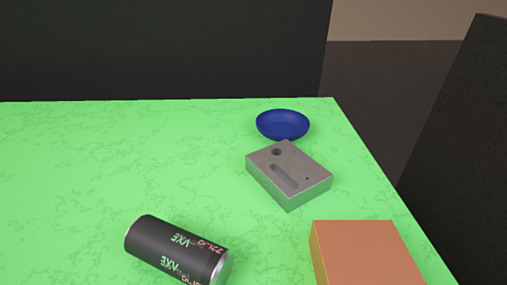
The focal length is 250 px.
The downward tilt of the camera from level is 36 degrees.
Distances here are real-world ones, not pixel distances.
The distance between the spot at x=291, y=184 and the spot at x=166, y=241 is 8.2 inches.
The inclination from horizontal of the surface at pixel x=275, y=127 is 0 degrees.
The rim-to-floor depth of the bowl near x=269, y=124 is 1.0 inches.
